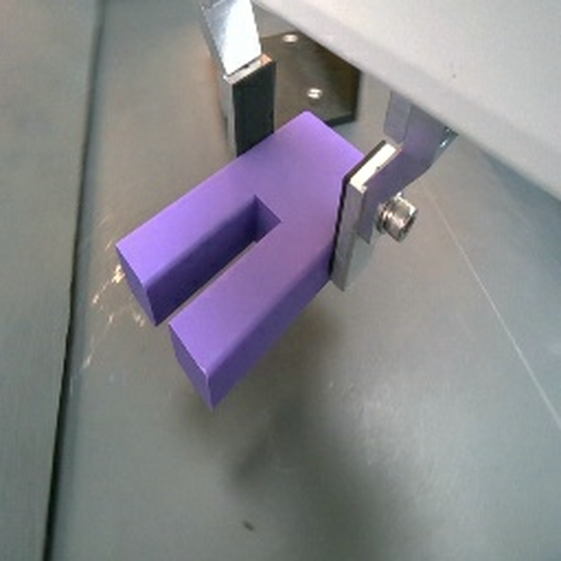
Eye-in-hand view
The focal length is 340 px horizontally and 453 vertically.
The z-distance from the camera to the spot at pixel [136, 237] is 12.7 cm.
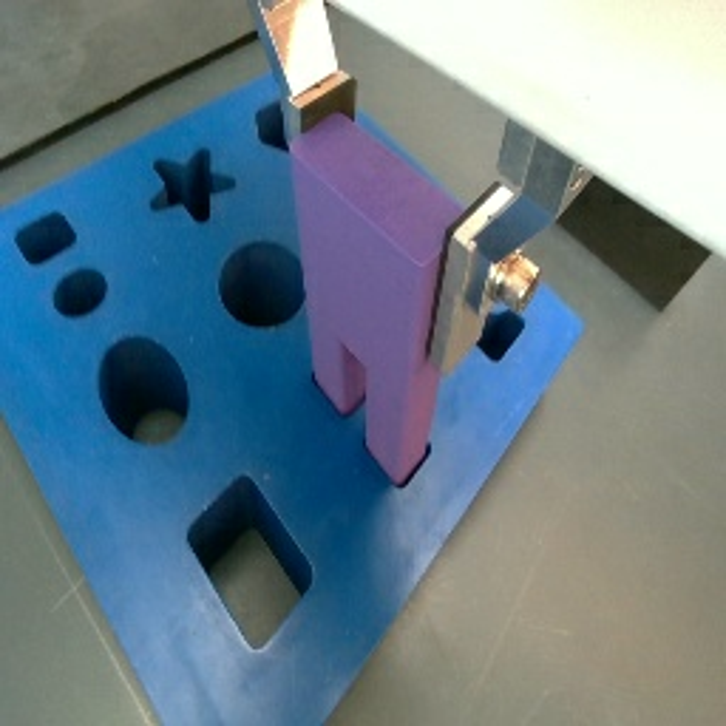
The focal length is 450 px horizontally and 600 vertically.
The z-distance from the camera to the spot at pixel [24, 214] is 21.4 cm.
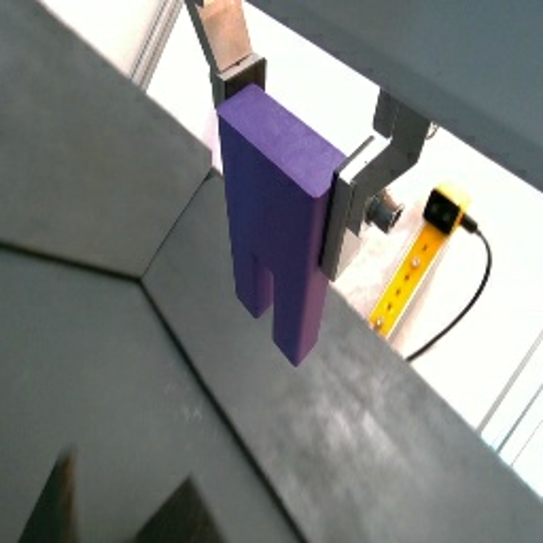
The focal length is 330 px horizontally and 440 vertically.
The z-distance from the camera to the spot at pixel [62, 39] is 37.4 cm.
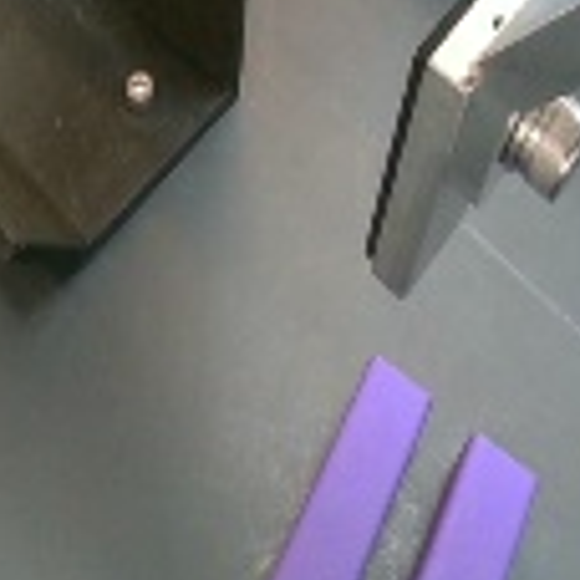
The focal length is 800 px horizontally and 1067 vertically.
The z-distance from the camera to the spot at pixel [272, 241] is 27.8 cm.
